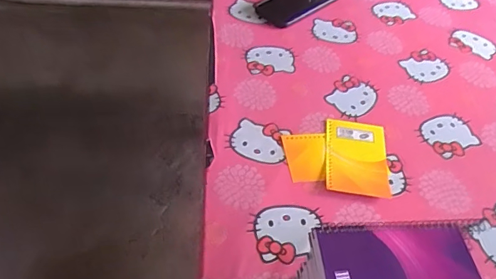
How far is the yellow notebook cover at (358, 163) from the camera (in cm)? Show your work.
Opposite edges: (359, 122), (359, 195)
Physical size ~ 9.6 cm
Size in the image = 195 - 122 = 73 px
Focal length ~ 450 px
Distance = focal length * physical size / size in the image = 450 * 9.6 / 73 = 59.2 cm
